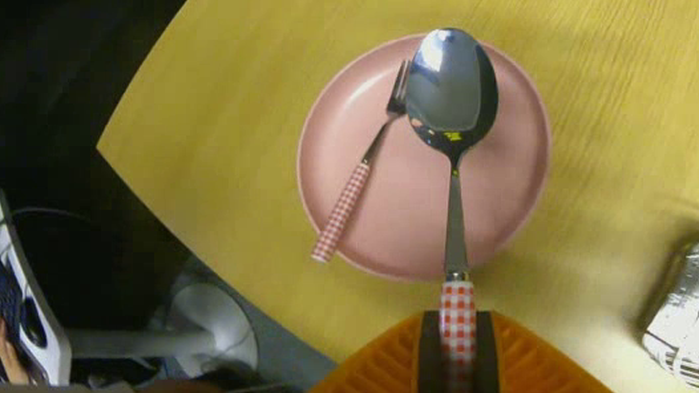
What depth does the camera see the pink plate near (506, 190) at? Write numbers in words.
Twenty-nine centimetres
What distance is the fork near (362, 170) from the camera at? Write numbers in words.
Thirty-four centimetres
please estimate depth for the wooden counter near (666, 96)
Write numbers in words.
Twenty-five centimetres
